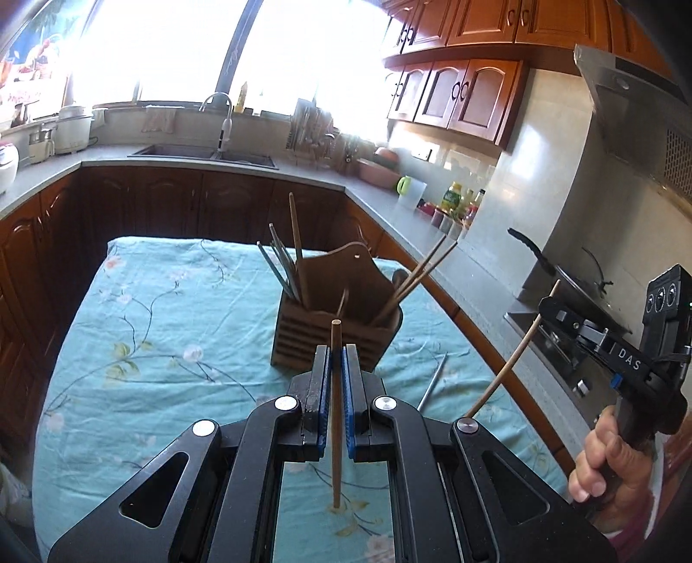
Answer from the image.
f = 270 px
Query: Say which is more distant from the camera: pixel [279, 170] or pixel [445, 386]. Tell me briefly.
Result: pixel [279, 170]
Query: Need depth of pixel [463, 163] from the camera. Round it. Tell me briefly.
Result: Approximately 1.24 m.
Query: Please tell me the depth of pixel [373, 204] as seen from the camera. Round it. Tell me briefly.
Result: 1.16 m or so.
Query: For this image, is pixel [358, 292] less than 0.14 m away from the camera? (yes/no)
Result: no
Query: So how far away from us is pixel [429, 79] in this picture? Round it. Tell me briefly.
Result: Estimated at 1.06 m.
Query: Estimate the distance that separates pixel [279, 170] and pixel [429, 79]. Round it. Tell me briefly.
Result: Roughly 0.97 m in a straight line.
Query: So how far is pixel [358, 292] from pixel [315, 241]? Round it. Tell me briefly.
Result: Looks like 1.12 m.
